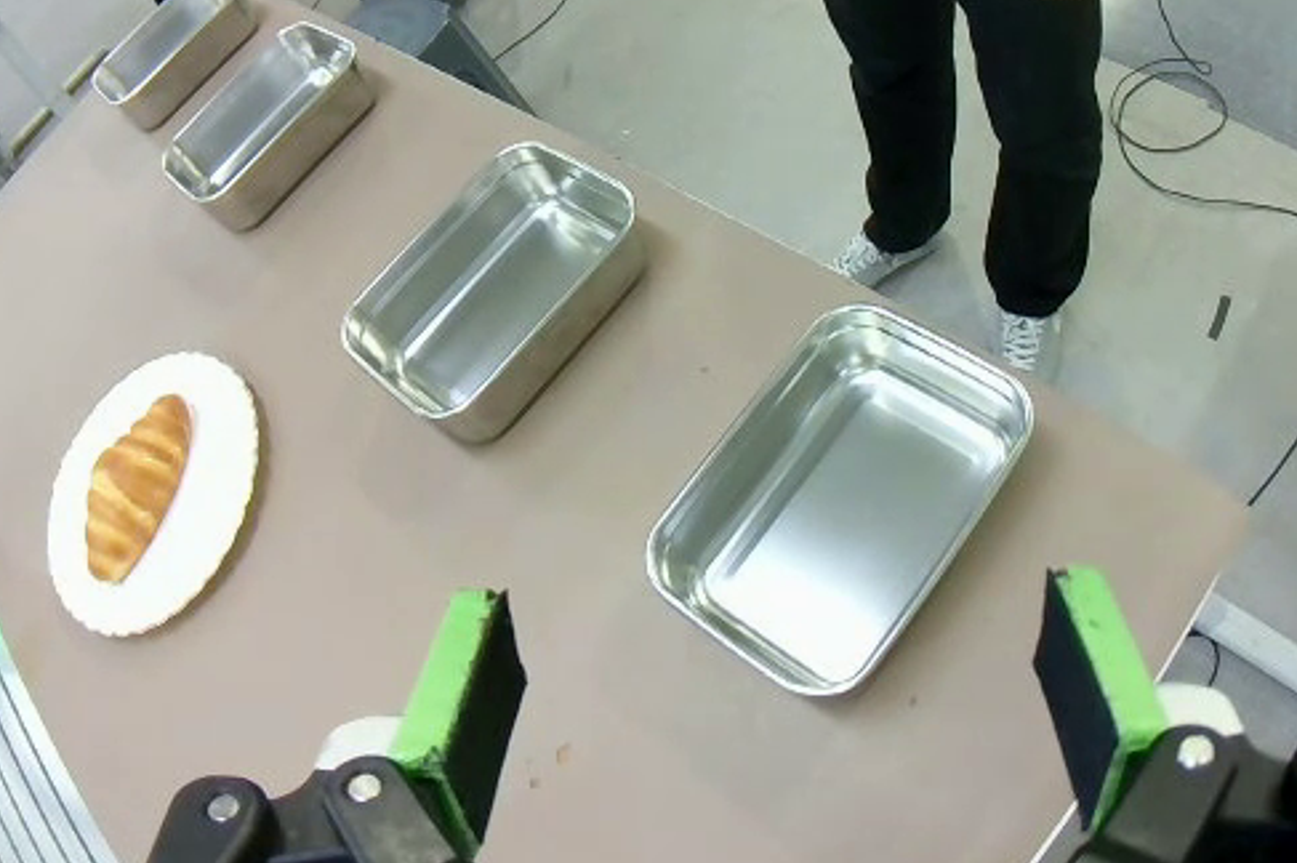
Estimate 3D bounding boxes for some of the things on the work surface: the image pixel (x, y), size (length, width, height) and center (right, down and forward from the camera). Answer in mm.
1. silver metal tray: [818, 526]; [186, 121, 46]; [97, 35, 482] mm
2. silver metal tray: [488, 302]; [188, 141, 55]; [-92, -88, 599] mm

